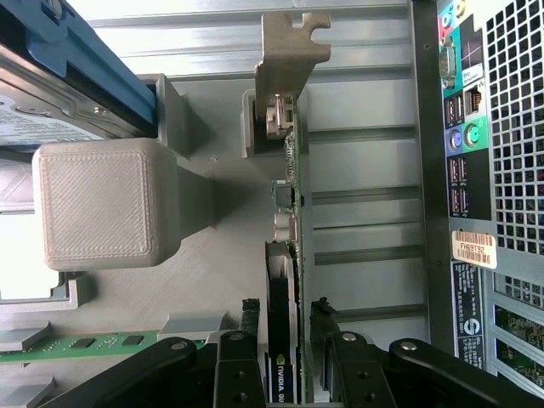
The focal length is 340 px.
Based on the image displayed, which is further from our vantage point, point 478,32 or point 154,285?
point 154,285

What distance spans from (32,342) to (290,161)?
185mm

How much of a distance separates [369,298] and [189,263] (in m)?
0.12

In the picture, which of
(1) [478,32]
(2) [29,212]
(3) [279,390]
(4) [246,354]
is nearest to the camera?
(4) [246,354]

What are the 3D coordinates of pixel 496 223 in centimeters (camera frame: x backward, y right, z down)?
(-16.4, 11.2, 0.8)

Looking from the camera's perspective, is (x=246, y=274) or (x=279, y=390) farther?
(x=246, y=274)

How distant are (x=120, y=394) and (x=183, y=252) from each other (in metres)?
0.14

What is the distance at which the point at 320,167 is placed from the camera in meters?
0.22

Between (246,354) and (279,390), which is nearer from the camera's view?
(246,354)

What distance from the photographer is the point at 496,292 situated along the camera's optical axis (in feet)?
0.64

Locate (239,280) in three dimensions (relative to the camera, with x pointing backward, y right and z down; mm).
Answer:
(-215, -21, 46)

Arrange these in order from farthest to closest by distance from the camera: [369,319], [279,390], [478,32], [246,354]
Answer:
[369,319] → [478,32] → [279,390] → [246,354]

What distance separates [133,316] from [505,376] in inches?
8.95

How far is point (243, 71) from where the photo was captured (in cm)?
21.6

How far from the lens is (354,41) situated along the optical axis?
0.718 feet

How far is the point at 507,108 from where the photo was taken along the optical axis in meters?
0.15

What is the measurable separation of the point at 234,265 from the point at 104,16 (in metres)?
0.18

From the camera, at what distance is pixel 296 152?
0.440 feet

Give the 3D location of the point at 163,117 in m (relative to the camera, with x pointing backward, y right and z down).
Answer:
(-0.171, -0.055, -0.046)

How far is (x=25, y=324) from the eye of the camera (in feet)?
0.68

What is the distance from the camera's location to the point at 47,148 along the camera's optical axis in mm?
72

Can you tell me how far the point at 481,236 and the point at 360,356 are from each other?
125mm

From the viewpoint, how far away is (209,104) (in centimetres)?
21.4
